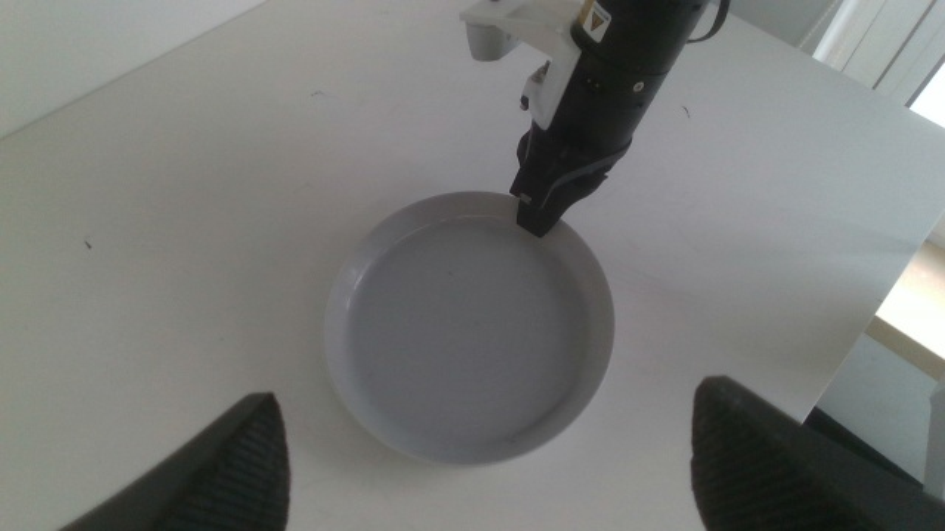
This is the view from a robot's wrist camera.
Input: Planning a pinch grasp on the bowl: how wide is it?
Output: My estimate is 0.190 m.
